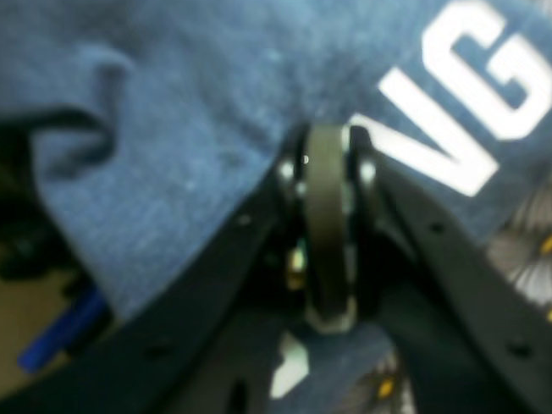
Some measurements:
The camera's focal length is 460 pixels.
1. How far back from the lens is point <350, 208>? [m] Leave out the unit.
0.096
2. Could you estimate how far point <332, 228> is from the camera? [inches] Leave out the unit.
3.7
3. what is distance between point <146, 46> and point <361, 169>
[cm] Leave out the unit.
10.3
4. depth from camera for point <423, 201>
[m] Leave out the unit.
0.087
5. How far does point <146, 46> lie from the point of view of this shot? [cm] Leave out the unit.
16.4
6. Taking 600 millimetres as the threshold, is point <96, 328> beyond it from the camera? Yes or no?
no
